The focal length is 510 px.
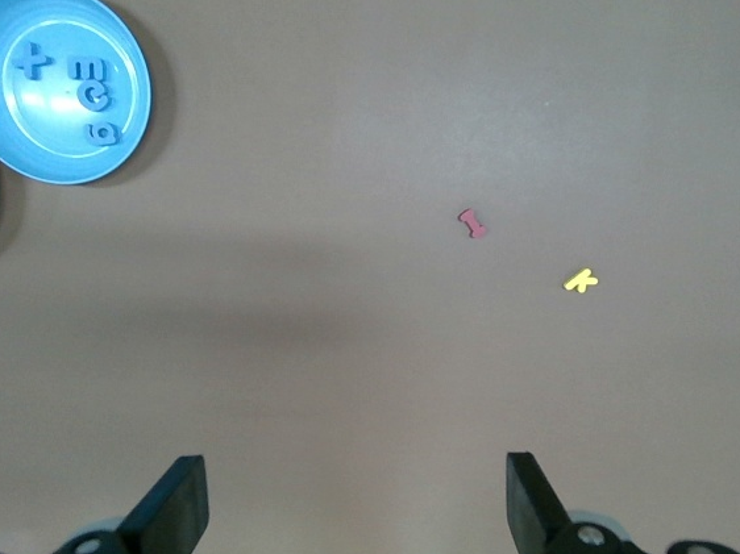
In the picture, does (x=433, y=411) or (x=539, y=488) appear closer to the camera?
(x=539, y=488)

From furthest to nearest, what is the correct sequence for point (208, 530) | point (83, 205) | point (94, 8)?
1. point (208, 530)
2. point (83, 205)
3. point (94, 8)

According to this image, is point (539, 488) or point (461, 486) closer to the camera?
point (539, 488)

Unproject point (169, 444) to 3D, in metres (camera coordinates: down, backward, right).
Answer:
(0.207, -0.637, -0.247)

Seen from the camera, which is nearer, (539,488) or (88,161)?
(539,488)

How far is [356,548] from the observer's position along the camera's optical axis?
2.157 feet

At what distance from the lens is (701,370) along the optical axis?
589 millimetres

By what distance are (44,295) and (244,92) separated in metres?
0.333

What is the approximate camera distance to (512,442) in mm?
618

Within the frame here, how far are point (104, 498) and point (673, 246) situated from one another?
756 millimetres

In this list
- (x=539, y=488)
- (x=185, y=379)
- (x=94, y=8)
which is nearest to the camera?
(x=539, y=488)

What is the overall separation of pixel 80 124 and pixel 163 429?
36.5cm

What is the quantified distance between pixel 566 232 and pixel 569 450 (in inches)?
10.69

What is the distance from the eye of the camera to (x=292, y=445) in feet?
2.070

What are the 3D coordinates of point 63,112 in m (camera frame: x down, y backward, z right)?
(-0.177, -0.557, -0.329)

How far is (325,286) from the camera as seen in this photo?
0.589m

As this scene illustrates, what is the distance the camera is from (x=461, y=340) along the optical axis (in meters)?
0.595

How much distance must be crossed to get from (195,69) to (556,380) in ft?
1.763

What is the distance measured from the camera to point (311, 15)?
1.740 feet

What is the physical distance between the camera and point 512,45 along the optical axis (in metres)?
0.528

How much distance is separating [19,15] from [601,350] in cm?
72.5

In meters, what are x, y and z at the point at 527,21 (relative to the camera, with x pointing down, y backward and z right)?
(-0.267, -0.522, 0.165)

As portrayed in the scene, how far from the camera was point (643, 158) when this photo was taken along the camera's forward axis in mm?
544
